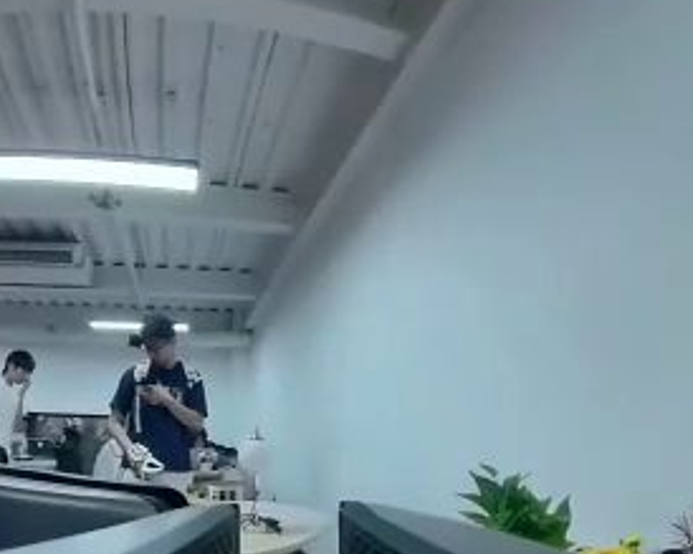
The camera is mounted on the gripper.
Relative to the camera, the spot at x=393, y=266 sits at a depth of 1.82 m.
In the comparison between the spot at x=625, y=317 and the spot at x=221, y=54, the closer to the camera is the spot at x=625, y=317.
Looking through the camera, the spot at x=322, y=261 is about 2.69 m away.
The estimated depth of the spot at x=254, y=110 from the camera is 2.15 m.
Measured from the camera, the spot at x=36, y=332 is 3.75 m away.
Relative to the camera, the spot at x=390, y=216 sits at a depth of 1.88 m.
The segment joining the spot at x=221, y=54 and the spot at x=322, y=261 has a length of 1.46 m.
